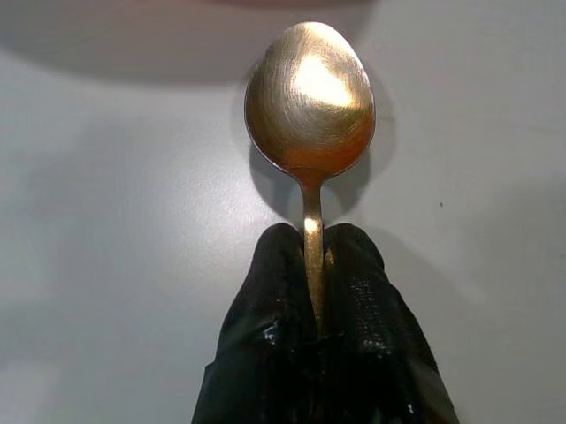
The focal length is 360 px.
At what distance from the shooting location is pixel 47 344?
0.107 meters

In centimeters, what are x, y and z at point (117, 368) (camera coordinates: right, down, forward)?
(-4.9, 4.8, 10.5)

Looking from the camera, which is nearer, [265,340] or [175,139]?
[265,340]

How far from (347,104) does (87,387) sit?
0.375 ft

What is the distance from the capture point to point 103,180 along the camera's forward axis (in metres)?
0.121

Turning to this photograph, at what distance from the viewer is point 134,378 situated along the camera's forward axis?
0.105 metres

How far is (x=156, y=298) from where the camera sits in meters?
0.111

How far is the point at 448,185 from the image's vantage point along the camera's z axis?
0.122 meters

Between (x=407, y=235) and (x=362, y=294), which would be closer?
(x=362, y=294)

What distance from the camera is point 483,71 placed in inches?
5.44

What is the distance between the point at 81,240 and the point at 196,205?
3.9cm

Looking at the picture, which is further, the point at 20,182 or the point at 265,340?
the point at 20,182

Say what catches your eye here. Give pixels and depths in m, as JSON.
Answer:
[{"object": "gold spoon", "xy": [309, 98], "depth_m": 0.108}]

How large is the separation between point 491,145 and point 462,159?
13 mm

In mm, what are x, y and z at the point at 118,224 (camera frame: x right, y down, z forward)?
(-54, 5, 117)

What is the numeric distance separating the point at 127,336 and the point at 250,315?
6.3cm

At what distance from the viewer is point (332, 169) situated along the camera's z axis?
107mm

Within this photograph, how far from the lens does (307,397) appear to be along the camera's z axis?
2.45 inches
